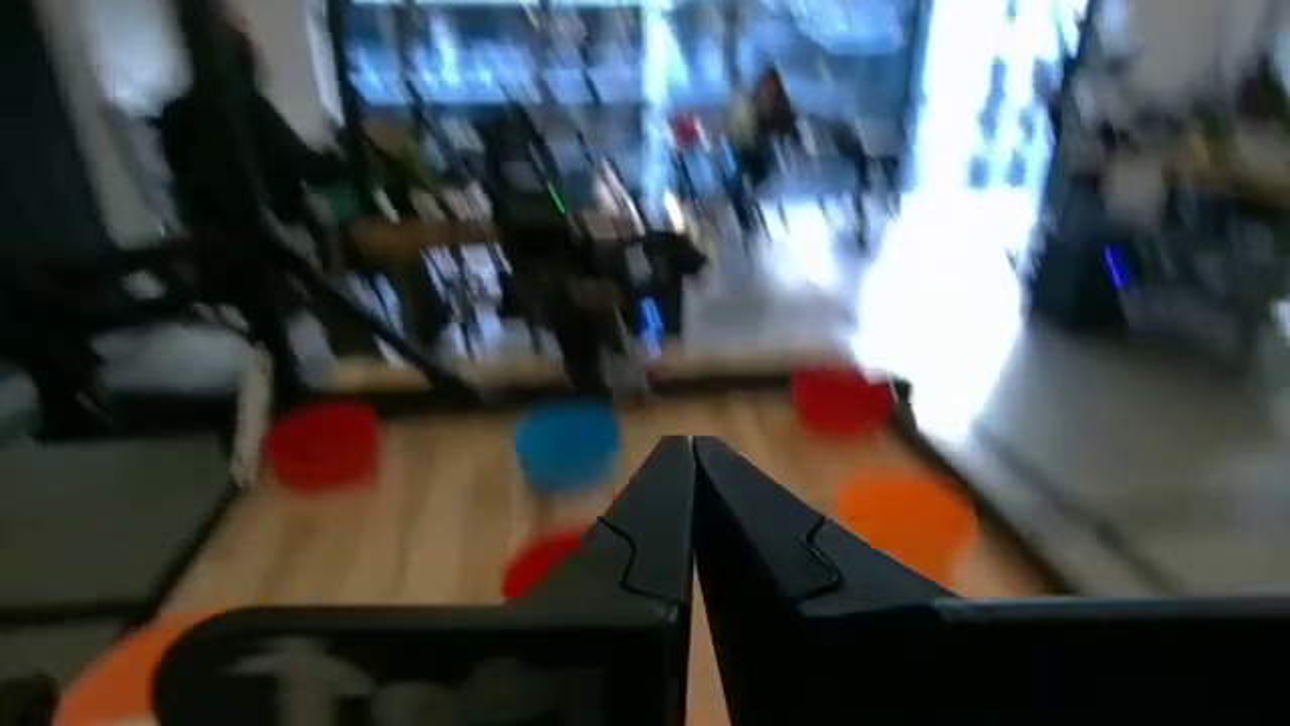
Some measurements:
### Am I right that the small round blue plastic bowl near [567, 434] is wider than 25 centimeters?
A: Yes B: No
B

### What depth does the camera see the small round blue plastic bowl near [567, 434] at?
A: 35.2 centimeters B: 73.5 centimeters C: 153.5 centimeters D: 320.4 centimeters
B

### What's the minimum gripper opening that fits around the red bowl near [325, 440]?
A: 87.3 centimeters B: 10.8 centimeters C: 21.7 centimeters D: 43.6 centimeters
B

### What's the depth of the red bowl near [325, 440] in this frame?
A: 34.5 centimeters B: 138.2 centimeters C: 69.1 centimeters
C

